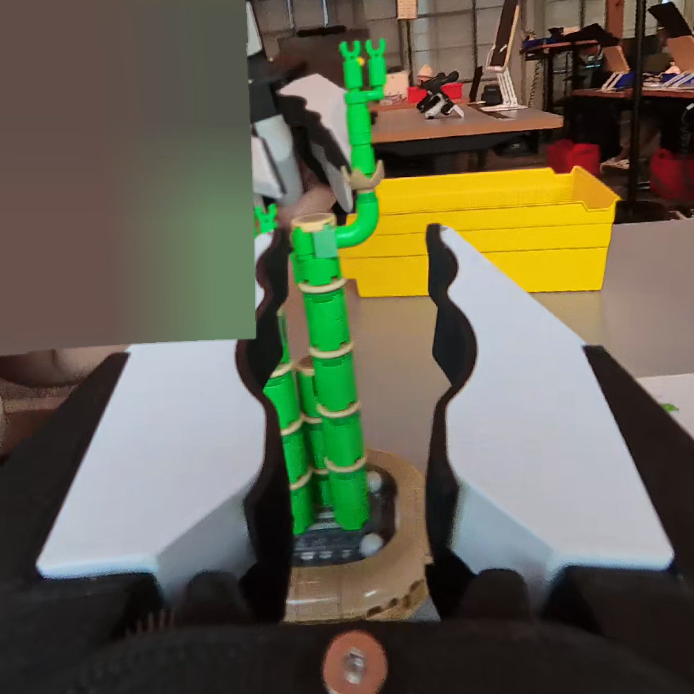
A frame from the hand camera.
Say the depth of the curved green branch at <362, 162>. (Unit: centimeters) Tell me briefly.
Answer: About 18.2 cm from the camera.
Say the depth of the green bamboo model at <333, 406>. (Unit: centimeters) Tell me briefly.
Answer: About 22.1 cm from the camera.
Say the depth of pixel <489, 411>. (Unit: centimeters) Tell me briefly.
Answer: About 8.3 cm from the camera.
Say the depth of the yellow bin at <491, 227>. (Unit: centimeters) Tell me briefly.
Answer: About 56.3 cm from the camera.
Say the depth of pixel <39, 662>. (Unit: centimeters) Tell me briefly.
Answer: About 6.0 cm from the camera.
Say the depth of pixel <542, 197>. (Unit: centimeters) Tell me briefly.
Answer: About 72.5 cm from the camera.
